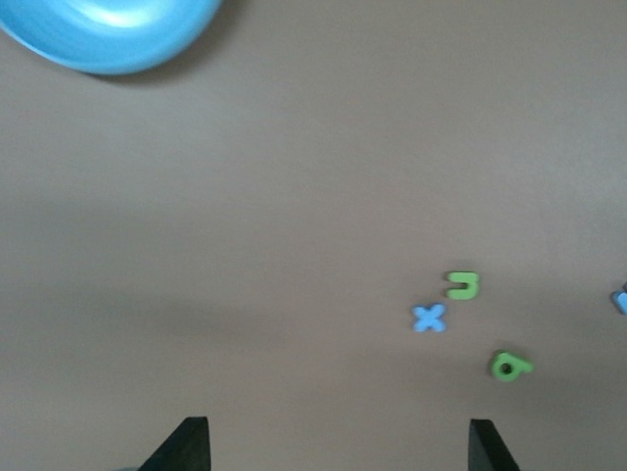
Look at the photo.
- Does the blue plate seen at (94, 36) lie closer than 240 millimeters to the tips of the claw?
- No.
